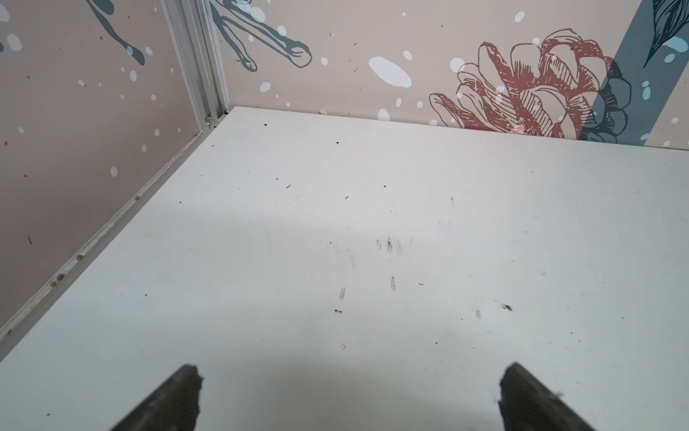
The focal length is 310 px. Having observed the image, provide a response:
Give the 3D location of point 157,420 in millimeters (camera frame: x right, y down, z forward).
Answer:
(-45, 46, 77)

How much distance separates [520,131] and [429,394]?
0.399m

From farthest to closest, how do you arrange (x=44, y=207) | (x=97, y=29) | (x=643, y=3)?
(x=643, y=3), (x=97, y=29), (x=44, y=207)

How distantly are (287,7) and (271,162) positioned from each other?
205 mm

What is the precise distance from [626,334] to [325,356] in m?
0.208

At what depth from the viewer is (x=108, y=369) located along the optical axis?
0.640 feet

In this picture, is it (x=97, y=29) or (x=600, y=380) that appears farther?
(x=97, y=29)

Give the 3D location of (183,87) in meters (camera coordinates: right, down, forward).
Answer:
(-0.231, -0.173, 0.440)

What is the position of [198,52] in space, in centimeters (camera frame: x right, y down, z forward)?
(-20.5, -21.6, 42.9)

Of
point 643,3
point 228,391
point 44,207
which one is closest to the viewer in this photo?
point 228,391

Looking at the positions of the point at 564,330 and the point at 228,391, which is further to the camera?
the point at 564,330

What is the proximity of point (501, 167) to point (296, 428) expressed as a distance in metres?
0.316

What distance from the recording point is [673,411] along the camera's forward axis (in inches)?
7.21

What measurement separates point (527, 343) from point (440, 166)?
0.638ft

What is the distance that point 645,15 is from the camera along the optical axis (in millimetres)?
349

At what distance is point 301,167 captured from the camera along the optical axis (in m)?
0.345

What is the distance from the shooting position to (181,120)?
1.468 ft

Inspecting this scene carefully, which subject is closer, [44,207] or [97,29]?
[44,207]

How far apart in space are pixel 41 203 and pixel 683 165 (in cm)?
68.3

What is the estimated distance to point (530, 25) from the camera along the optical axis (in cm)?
37.2

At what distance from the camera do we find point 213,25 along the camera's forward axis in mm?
423

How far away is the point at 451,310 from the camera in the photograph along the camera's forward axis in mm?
227

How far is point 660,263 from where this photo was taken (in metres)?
0.259
